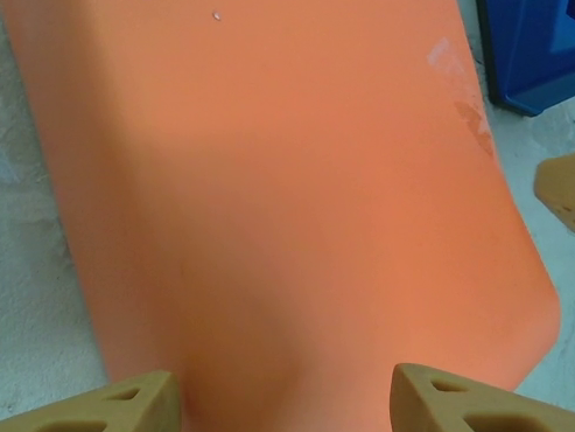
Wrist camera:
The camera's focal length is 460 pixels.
Q1. How much is the distance from the point at x=393, y=79 to the point at x=256, y=419?
[a] 0.106 m [b] 0.166 m
A1. [a] 0.106 m

Q2. How much is the distance from the point at x=491, y=102 to the point at x=524, y=122?
[a] 0.048 m [b] 0.011 m [c] 0.029 m [d] 0.018 m
A2. [a] 0.048 m

Q3. How much is the distance from the point at x=330, y=55 to the point at x=179, y=68?
[a] 0.084 m [b] 0.026 m [c] 0.047 m [d] 0.150 m
A3. [c] 0.047 m

Q4. Where along the depth axis is the point at x=256, y=419, counting from the camera?
[a] 0.062 m [b] 0.094 m
A4. [b] 0.094 m

